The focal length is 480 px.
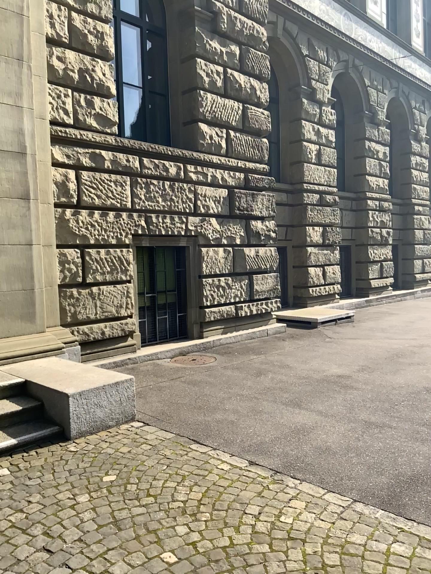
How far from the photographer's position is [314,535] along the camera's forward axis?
2.59m

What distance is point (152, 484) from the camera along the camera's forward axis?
3158 mm

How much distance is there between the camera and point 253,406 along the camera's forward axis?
4.62 meters

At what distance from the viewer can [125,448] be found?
12.4ft

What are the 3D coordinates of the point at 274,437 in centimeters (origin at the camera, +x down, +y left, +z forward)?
(128, -48, 391)

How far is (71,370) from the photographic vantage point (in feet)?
15.2

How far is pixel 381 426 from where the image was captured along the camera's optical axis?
4.10 meters

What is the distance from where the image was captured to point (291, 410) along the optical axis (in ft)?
14.8

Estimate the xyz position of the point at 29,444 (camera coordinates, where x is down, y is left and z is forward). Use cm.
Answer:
(130, 147, 380)

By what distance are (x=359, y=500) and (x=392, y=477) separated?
42cm

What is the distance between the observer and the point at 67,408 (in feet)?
13.2

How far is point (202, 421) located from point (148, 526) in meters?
1.61

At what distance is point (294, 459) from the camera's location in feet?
11.5

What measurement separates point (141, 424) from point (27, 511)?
5.15ft

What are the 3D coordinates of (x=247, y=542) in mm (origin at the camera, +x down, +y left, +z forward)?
(1379, -170, 2521)
